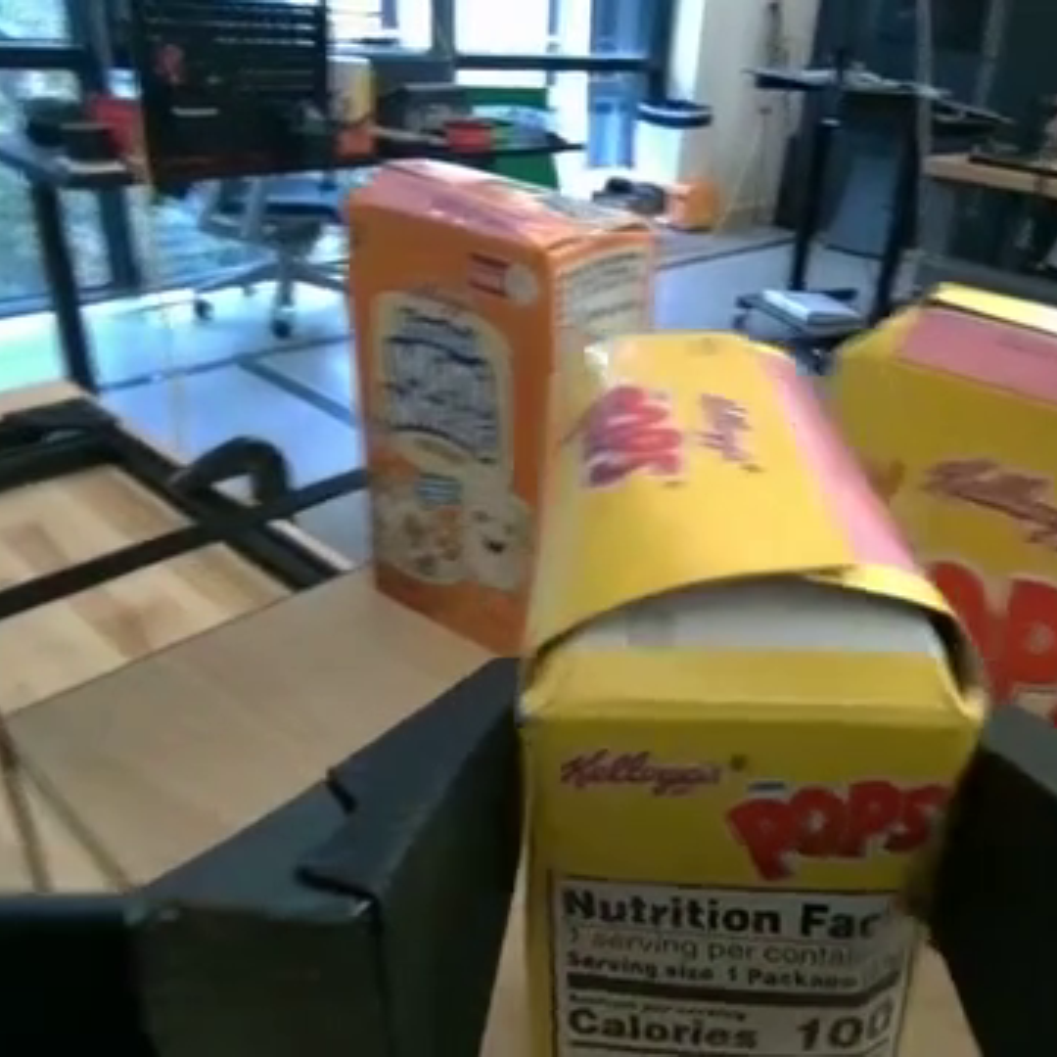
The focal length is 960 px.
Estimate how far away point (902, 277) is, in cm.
361.1
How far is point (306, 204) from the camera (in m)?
3.523
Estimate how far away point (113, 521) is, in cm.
61.5
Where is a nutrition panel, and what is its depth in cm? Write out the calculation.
Location: (726, 967)
Edges: (550, 967), (908, 967)
Size in pixels = 908 - 550 = 358 px
Actual size ≈ 3.4 cm
Depth = focal length × actual size / size in pixels = 960 × 3.4 / 358 = 9.1 cm
